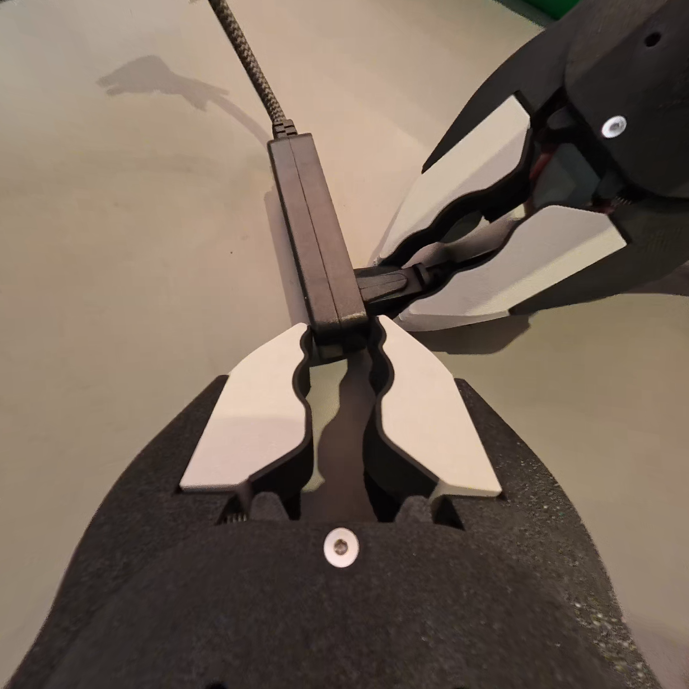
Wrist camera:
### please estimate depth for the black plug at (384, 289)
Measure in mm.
Roughly 135 millimeters from the viewpoint.

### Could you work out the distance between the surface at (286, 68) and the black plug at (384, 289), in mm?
They're about 214 millimeters apart.

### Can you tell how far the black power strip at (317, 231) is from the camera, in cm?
13.4 centimeters.

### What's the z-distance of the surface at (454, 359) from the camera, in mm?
It's roughly 158 millimeters from the lens.

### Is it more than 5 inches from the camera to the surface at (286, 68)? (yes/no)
Yes

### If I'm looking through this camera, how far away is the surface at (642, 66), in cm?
The surface at (642, 66) sits about 8.9 centimeters away.

